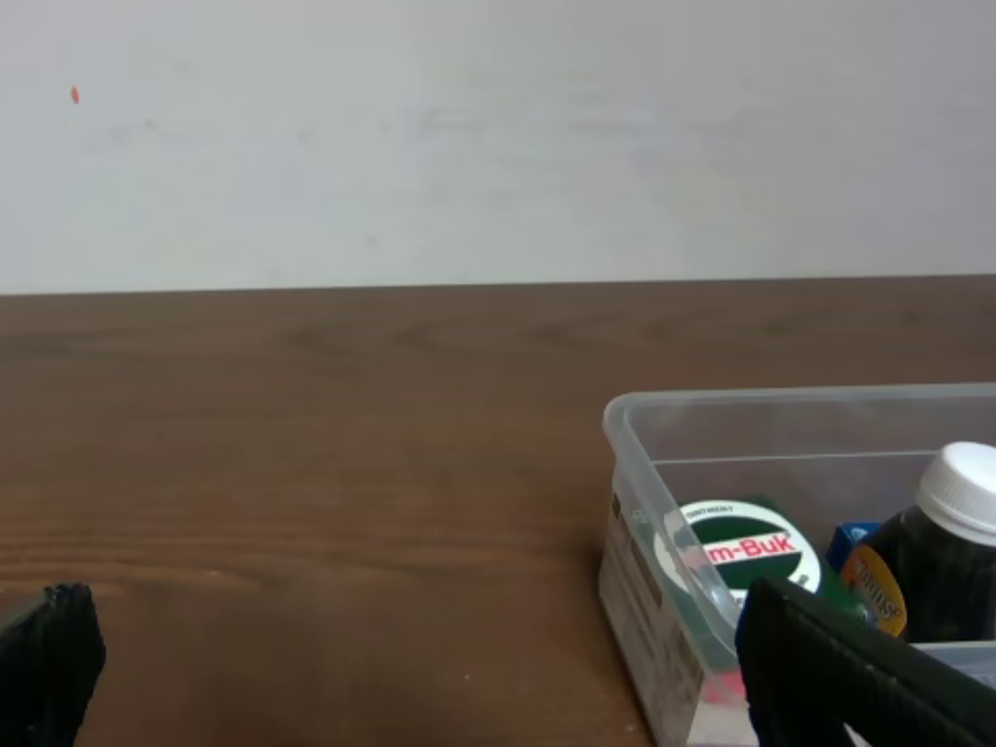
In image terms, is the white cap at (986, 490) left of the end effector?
No
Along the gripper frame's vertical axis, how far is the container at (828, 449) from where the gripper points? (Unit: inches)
3.5 down
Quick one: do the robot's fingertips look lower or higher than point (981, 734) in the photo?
Higher
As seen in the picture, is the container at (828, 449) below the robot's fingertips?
No
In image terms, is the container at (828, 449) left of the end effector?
No
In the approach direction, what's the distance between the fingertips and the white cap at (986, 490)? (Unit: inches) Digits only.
3.9
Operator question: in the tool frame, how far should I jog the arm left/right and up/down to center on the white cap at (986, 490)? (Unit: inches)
7.1 right, then 2.0 down
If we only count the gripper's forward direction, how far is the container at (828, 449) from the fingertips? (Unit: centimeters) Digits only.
18.2
